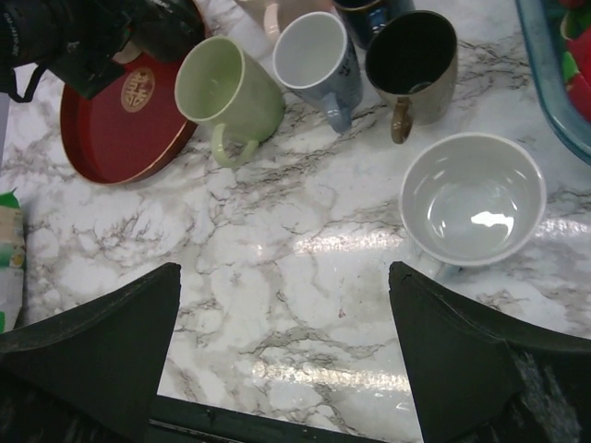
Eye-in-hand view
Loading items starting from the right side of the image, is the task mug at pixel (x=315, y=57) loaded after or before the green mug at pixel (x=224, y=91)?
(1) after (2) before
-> 2
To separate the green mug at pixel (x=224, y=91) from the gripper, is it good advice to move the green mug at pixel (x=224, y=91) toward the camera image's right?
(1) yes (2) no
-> 2
